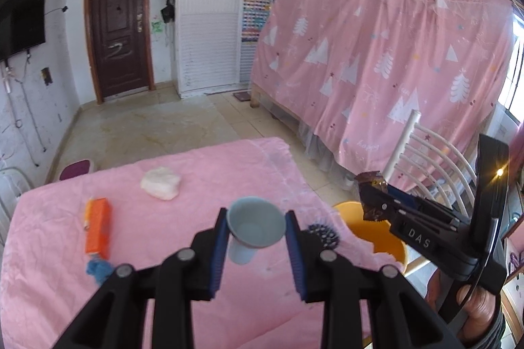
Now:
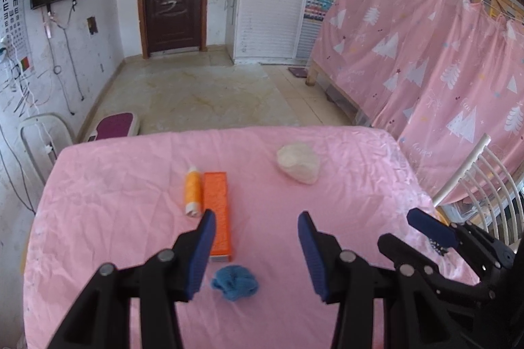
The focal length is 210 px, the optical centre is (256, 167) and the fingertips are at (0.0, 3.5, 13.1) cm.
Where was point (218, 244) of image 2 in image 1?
[93, 245]
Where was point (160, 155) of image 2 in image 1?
[76, 192]
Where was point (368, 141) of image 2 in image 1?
[242, 152]
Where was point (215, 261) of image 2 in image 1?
[90, 256]
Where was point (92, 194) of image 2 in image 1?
[37, 224]
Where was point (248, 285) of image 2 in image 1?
[103, 271]
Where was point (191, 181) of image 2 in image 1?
[88, 207]
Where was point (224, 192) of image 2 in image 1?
[102, 211]
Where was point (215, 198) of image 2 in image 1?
[97, 216]
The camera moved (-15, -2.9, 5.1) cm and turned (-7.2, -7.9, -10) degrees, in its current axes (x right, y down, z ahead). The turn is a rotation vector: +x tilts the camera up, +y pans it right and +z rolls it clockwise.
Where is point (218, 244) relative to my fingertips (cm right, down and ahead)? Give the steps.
In image 1: (93, 245)
Lens distortion: too large to triangulate
Estimated depth ≈ 16.6 cm
Right of the camera ≈ -3.2 cm
Down from the camera ≈ 6.5 cm
From the fingertips = (right, down, depth) - fingertips = (-3.2, 6.5, 16.6) - (0.0, 3.5, 13.1) = (-3.2, 3.0, 3.5) cm
Between the fingers? no
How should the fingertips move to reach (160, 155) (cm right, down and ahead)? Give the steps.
In image 1: (76, 192)
Lens distortion: too large to triangulate
Estimated depth ≈ 24.9 cm
Right of the camera ≈ -12.3 cm
Down from the camera ≈ -1.6 cm
From the fingertips = (right, down, depth) - fingertips = (-12.3, -1.6, 24.9) - (0.0, 3.5, 13.1) = (-12.3, -5.1, 11.8) cm
Between the fingers? no
